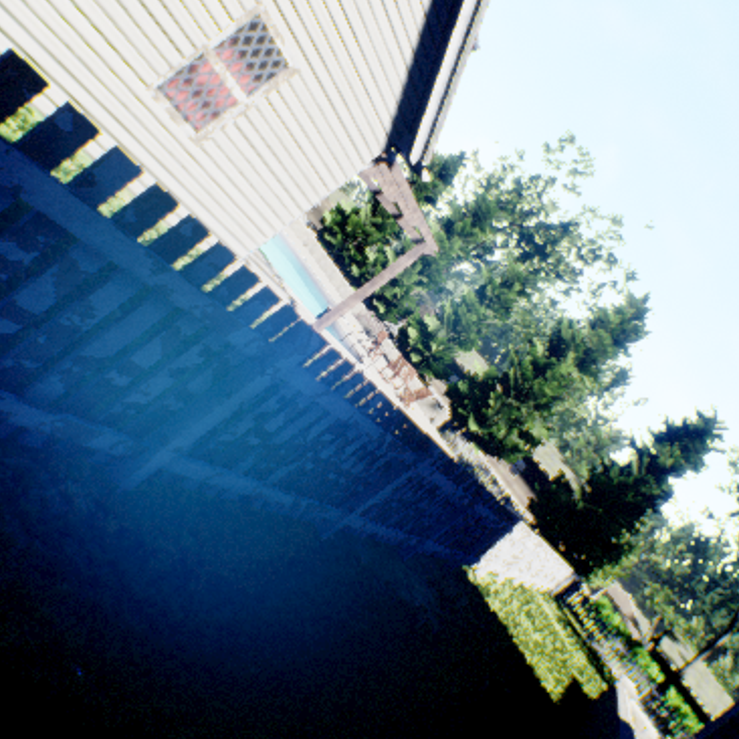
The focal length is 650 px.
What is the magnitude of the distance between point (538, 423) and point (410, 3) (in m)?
30.2

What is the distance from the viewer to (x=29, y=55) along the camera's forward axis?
19.8ft

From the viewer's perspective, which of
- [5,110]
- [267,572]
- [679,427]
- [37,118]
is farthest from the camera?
[679,427]

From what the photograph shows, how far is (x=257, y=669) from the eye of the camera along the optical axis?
10.7ft

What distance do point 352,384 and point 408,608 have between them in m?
3.58

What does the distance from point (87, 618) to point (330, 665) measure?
1965mm

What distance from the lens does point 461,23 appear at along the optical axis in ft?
25.7

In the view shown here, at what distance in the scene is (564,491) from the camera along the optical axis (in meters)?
34.3

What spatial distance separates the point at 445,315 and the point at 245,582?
3483 cm

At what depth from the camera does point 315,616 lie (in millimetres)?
4413

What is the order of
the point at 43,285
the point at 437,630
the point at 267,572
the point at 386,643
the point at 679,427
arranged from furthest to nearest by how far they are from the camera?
the point at 679,427 → the point at 437,630 → the point at 386,643 → the point at 267,572 → the point at 43,285

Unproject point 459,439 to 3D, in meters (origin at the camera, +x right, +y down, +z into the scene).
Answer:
(4.92, 3.70, 35.52)

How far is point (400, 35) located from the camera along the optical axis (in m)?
8.00

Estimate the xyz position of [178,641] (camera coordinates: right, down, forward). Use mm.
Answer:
(-821, 1161, 2917)

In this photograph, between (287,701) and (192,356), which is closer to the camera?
(192,356)

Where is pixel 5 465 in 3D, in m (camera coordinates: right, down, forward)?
(-1.51, 0.39, 2.76)

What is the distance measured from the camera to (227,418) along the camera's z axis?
3.58 metres

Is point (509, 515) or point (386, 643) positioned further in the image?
point (509, 515)

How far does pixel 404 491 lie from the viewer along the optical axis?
21.1 feet

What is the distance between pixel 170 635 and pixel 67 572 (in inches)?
25.2

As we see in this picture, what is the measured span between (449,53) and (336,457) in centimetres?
595

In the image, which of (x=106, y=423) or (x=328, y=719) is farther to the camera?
(x=328, y=719)

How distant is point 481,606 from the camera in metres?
10.8
